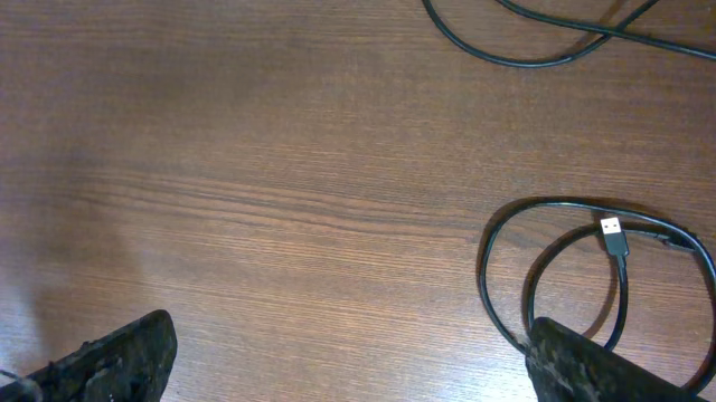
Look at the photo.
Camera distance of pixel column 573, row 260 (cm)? Close to 30.6cm.
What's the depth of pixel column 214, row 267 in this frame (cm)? Depth: 33.8cm.
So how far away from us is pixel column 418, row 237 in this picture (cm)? It's 32.1cm away.
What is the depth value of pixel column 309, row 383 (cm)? It's about 31.9cm away.
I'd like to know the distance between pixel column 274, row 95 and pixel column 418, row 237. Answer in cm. 19.1cm or so.
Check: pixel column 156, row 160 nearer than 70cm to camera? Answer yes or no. yes
